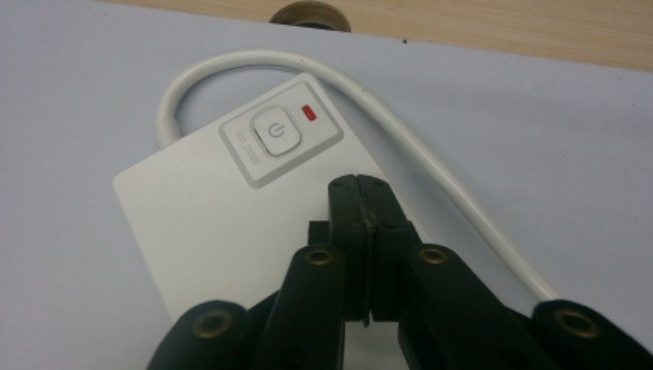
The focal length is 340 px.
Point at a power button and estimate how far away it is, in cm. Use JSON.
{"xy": [274, 128], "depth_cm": 12.0}
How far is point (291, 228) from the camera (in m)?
0.111
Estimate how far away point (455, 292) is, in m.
0.061
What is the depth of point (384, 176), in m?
0.106
